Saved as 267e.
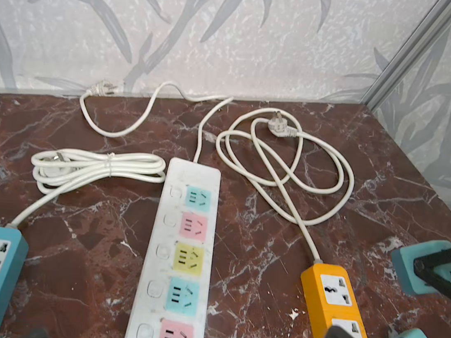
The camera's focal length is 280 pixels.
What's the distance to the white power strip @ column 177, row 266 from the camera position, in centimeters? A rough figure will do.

31cm

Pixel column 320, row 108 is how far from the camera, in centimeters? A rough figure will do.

68cm

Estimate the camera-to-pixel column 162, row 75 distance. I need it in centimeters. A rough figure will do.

55cm

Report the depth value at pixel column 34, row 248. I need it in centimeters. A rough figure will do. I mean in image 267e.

30cm

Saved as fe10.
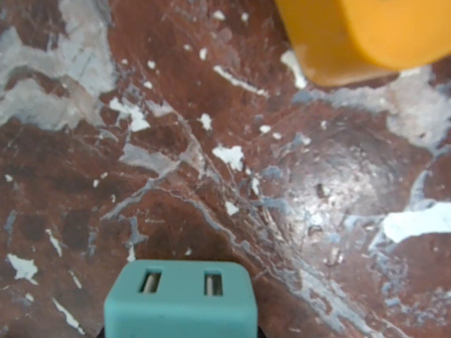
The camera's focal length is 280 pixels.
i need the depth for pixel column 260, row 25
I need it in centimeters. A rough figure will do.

8cm

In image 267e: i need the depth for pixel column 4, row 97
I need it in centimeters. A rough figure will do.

42cm

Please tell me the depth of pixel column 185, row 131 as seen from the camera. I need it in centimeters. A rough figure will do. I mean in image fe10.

8cm

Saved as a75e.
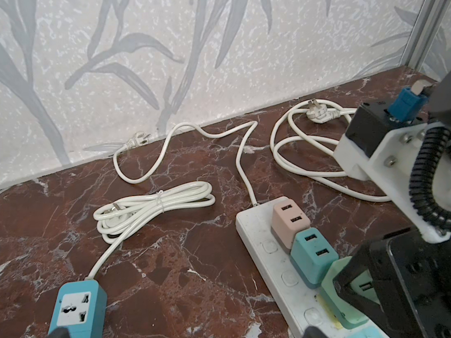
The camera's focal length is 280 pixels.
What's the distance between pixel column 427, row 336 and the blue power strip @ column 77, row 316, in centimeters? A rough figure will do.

30cm

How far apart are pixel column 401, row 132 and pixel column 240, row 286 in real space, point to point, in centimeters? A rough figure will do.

23cm

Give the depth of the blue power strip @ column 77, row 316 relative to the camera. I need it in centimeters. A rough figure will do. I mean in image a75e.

28cm

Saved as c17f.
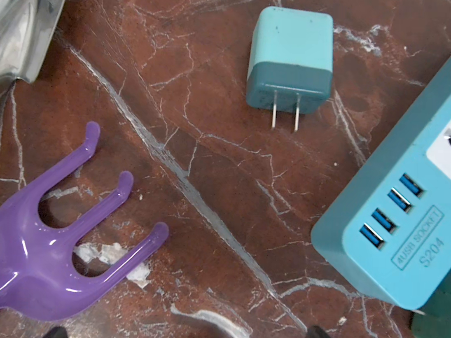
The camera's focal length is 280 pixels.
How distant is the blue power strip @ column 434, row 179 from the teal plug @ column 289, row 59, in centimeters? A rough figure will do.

9cm

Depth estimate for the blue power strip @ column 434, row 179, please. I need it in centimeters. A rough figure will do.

15cm

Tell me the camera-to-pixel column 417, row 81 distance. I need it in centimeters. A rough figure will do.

19cm

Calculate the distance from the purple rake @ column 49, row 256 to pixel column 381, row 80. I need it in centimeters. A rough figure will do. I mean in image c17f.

22cm

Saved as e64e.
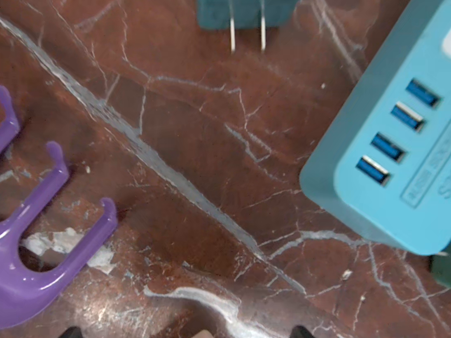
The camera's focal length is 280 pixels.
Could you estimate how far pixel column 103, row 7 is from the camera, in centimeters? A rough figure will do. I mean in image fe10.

7cm

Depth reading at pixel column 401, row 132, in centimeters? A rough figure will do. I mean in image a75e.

19cm

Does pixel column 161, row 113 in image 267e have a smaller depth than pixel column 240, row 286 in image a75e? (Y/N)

N

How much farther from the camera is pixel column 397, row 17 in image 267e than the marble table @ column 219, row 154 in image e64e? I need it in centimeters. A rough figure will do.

51cm

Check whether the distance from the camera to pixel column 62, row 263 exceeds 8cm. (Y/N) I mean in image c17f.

Y

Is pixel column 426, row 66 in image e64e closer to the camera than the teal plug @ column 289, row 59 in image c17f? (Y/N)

Y

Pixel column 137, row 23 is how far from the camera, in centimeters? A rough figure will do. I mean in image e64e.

13cm

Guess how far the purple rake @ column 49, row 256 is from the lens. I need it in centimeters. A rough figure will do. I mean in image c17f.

14cm

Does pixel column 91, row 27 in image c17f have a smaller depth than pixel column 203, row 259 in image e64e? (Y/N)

N

